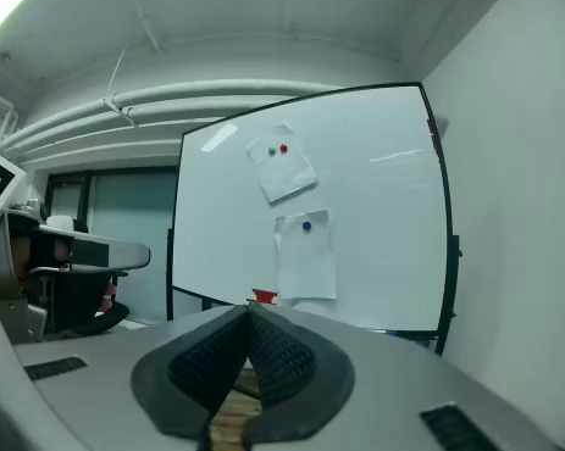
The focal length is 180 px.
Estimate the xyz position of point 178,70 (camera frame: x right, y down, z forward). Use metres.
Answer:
(-1.048, -1.661, 1.374)

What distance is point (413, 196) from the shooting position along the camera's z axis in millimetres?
551

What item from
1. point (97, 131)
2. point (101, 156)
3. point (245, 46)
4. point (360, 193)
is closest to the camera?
point (360, 193)

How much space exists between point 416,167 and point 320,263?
0.46m

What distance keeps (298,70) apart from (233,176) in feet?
5.24

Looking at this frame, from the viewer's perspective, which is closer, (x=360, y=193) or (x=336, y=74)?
(x=360, y=193)

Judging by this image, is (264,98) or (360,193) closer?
(360,193)

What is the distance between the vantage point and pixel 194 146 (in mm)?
875

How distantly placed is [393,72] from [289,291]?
8.294 ft

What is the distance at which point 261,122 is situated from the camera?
0.75m

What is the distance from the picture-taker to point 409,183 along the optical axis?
557 millimetres

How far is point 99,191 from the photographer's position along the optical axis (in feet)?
5.18

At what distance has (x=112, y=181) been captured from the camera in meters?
1.60

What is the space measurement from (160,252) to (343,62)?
2.82 metres

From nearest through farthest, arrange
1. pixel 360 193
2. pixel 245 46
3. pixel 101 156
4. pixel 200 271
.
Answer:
pixel 360 193 → pixel 200 271 → pixel 101 156 → pixel 245 46

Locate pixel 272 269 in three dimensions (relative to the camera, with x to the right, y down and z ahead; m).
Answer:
(-0.034, 0.168, 0.687)

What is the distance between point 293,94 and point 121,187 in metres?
2.06

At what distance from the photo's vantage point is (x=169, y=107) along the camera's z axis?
1055 mm

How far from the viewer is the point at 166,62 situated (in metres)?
1.35

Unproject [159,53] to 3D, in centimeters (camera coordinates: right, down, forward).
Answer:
(-135.2, -200.9, 131.1)

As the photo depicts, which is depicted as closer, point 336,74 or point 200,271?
point 200,271

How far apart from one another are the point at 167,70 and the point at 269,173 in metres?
1.98

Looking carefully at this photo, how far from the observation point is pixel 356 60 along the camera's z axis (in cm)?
158.4
